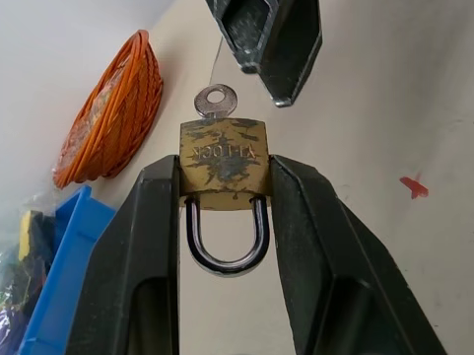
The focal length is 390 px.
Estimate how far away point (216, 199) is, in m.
0.096
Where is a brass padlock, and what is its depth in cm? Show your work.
Position in the image: (224, 152)
Edges: (221, 85), (228, 275)
Apparent size = √((228 - 221)² + (275 - 85)²) = 190 px
Actual size ≈ 5.1 cm
Depth = focal length · actual size / apparent size = 390 · 5.1 / 190 = 10.5 cm
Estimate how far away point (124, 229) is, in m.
0.069
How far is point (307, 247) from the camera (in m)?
0.067
